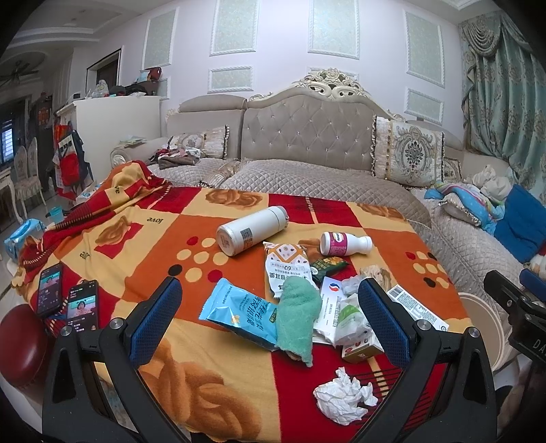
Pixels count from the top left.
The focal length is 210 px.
[request] which one is more distant the point at (343, 290) or the point at (351, 314)
[reply] the point at (343, 290)
[request] Guess how far the point at (101, 161) is from the lens. No need to be exact.
[reply] around 4 feet
[request] Please tell me the depth of the point at (267, 191) as seen from the camera. No need to be exact.
[reply] around 4 feet
[request] Which of the point at (134, 247) and the point at (328, 162) is at the front, depth-wise?
[reply] the point at (134, 247)
[request] Tell me the distance between the point at (101, 161) and the point at (343, 290). No need to be exact.
[reply] around 6 feet
